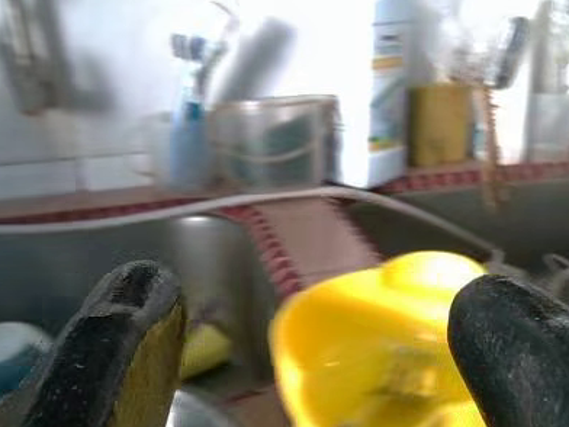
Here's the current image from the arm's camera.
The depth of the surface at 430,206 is 26 inches.
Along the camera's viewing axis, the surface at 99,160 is 26 inches out.
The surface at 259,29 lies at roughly 25 inches from the camera.
